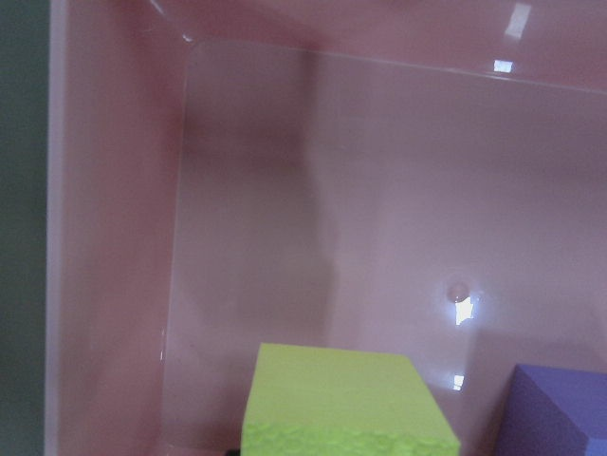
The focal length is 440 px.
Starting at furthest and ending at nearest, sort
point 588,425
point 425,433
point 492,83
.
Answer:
point 492,83
point 588,425
point 425,433

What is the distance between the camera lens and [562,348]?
0.244 m

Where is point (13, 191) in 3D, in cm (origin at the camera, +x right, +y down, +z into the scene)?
(-14.9, -2.0, 22.6)

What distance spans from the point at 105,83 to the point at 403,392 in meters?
0.134

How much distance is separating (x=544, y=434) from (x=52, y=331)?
8.58 inches

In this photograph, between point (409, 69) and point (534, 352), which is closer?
point (409, 69)

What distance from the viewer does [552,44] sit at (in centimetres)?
16.2

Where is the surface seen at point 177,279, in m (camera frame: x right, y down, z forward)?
(-0.067, 0.027, 0.235)

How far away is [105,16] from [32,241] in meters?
0.144

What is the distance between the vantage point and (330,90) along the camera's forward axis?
0.217 m

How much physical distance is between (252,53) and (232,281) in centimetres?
11.6

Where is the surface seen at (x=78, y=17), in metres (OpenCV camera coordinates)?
(-0.062, -0.059, 0.121)

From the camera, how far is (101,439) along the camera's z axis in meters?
0.173

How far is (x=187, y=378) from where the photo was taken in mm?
247

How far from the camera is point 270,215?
0.750ft

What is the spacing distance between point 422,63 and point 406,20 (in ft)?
0.187

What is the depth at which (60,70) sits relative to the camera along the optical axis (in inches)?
4.68

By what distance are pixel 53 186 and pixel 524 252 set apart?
218 millimetres

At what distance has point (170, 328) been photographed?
0.240 m

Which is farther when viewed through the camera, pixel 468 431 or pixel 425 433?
pixel 468 431

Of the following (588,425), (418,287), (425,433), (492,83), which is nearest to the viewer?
(425,433)

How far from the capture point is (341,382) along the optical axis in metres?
0.137

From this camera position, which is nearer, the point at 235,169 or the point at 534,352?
the point at 235,169
